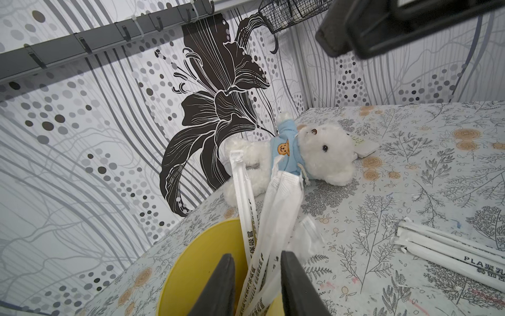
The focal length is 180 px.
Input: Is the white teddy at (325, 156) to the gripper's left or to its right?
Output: Right.
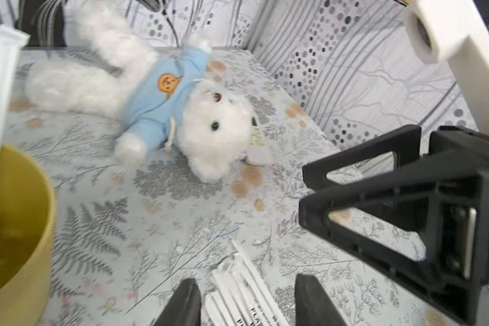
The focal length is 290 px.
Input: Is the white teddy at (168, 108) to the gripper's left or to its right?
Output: Left.
